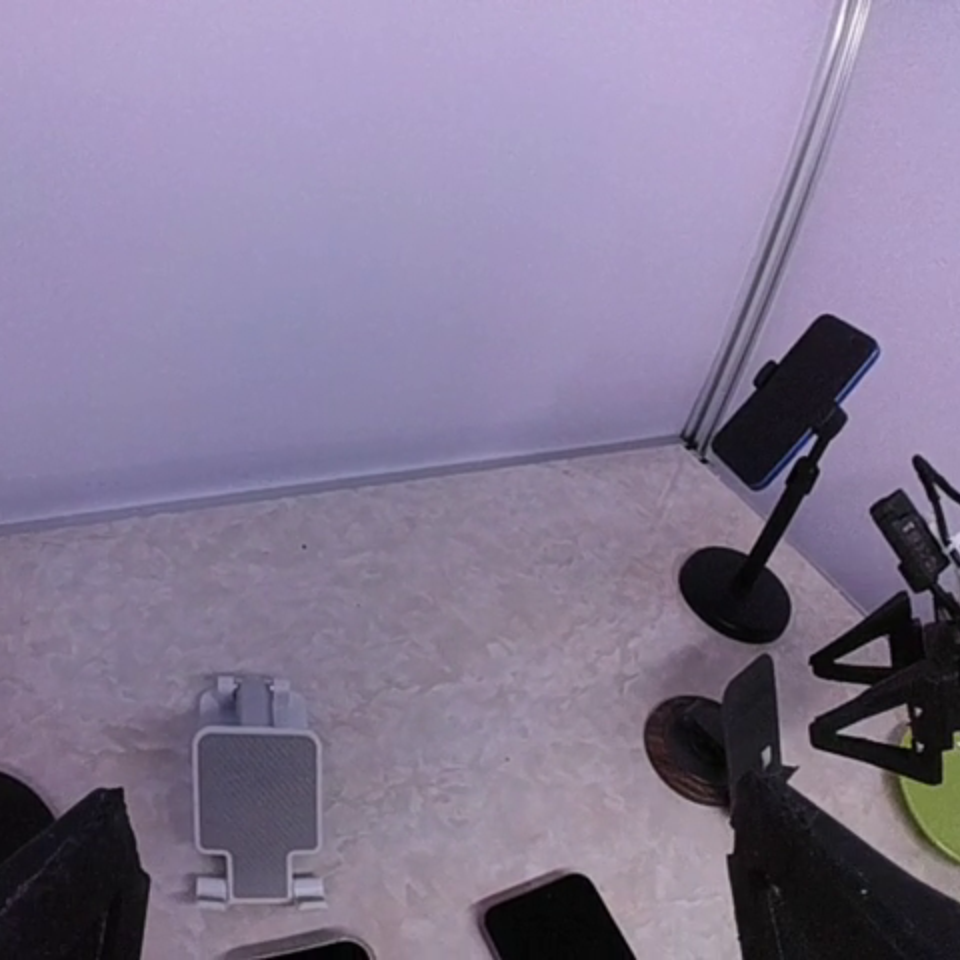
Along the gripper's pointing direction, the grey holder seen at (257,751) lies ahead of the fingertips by 0.17 meters.
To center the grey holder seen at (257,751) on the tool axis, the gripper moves 0.08 meters left and 0.18 meters down.
